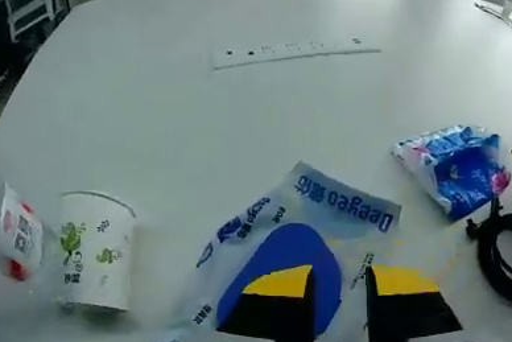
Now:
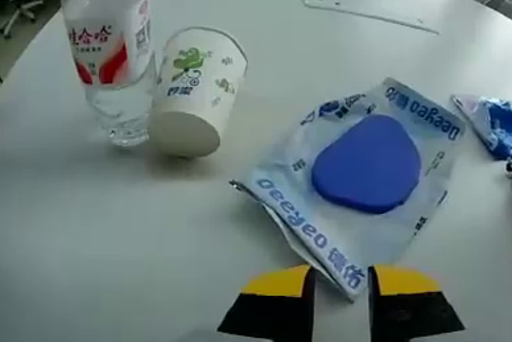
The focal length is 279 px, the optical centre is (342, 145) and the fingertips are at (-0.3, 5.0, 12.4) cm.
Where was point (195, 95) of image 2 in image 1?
[83, 282]
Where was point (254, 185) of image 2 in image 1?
out of view
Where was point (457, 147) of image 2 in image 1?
[392, 236]
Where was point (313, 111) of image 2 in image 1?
[209, 244]
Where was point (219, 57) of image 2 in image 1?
[94, 226]
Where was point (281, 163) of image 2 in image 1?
[183, 319]
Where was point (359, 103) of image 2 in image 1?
[264, 212]
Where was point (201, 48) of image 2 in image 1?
[76, 221]
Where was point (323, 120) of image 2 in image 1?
[226, 246]
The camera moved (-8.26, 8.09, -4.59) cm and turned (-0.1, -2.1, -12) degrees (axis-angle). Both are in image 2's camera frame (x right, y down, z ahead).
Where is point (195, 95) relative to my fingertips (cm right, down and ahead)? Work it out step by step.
Match in image 1: (83, 282)
Lens distortion: too large to triangulate
Depth ~ 15.2 cm
Right of the camera ~ -9.0 cm
Down from the camera ~ -3.0 cm
From the fingertips = (right, down, depth) - fingertips = (-9.0, -3.0, 15.2) - (-0.3, 5.0, 12.4) = (-8.7, -8.0, 2.8) cm
If I closed now, would that point be between the fingertips? no
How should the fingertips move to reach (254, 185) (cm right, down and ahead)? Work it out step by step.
Match in image 1: out of view, so can't triangulate
Depth ~ 15.9 cm
Right of the camera ~ -5.3 cm
Down from the camera ~ 2.4 cm
From the fingertips = (right, down, depth) - fingertips = (-5.3, 2.4, 15.9) - (-0.3, 5.0, 12.4) = (-5.0, -2.6, 3.5) cm
If I closed now, would that point be between the fingertips? no
